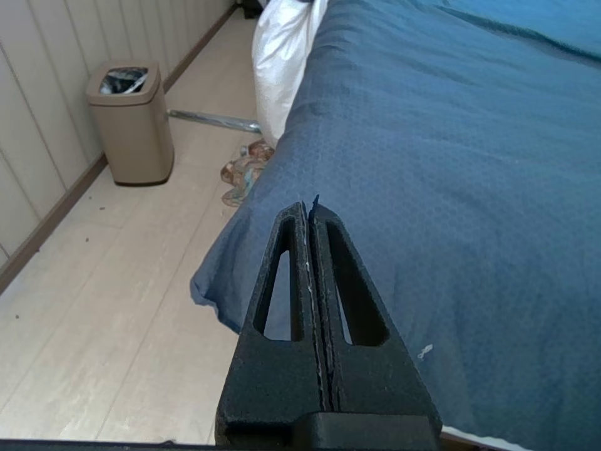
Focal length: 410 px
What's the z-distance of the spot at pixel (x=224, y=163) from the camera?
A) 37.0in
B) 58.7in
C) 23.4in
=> B)
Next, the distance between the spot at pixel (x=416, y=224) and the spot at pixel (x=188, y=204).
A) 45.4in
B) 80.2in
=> A)
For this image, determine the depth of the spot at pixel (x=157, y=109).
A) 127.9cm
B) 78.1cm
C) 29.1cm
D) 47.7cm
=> A)
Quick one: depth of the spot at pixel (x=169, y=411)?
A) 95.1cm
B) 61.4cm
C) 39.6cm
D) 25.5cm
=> A)
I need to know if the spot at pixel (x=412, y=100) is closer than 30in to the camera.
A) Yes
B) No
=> A)
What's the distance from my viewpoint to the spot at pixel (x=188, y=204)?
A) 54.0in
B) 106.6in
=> A)
